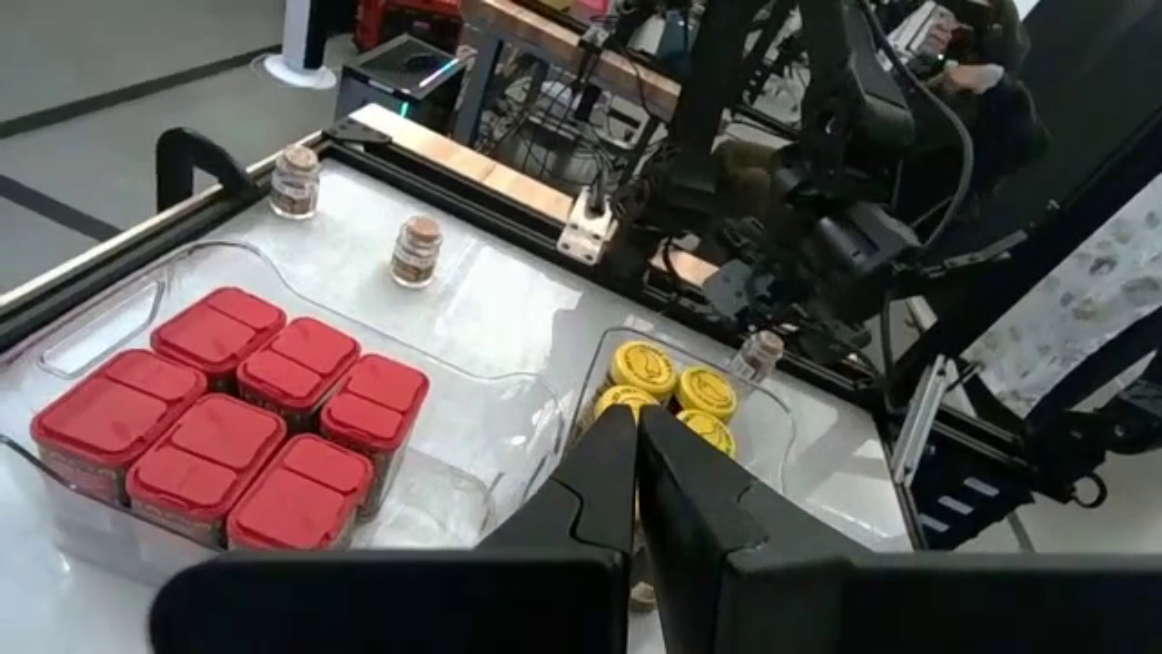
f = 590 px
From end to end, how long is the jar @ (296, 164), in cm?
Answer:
approx. 7.0 centimetres
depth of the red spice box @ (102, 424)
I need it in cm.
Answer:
approx. 27.4 centimetres
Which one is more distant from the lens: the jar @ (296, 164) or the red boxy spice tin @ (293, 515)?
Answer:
the jar
